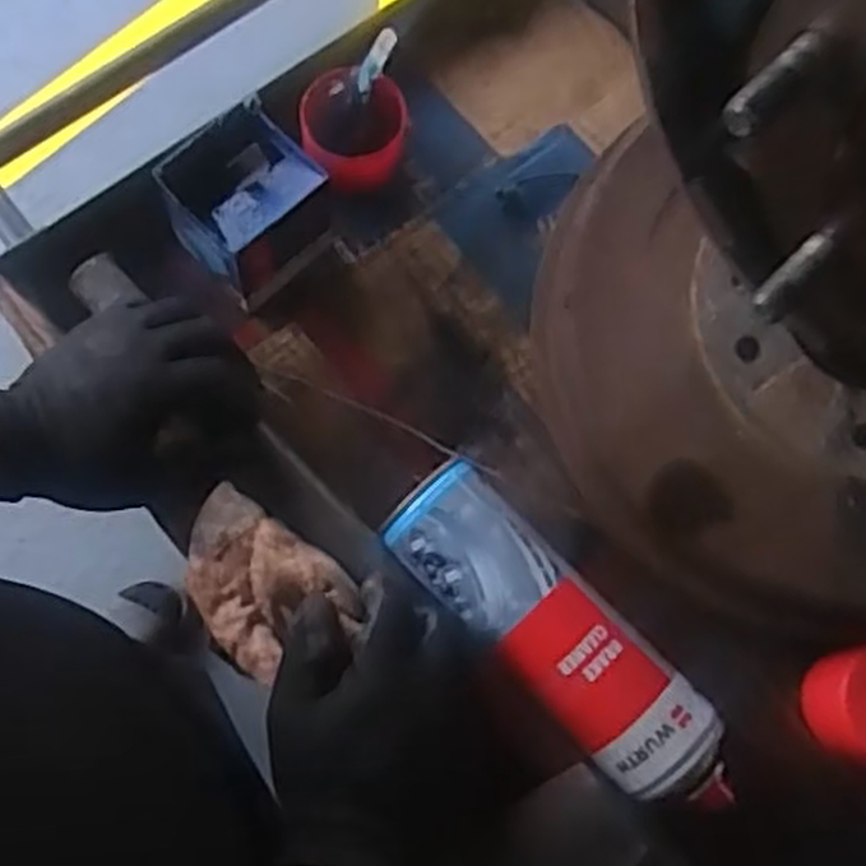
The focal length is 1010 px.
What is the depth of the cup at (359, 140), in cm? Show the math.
Edge pixels: (353, 67), (353, 193)
Actual size ≈ 8.1 cm
Size in pixels = 193 − 67 = 126 px
Distance = focal length × actual size / size in pixels = 1010 × 8.1 / 126 = 64.9 cm
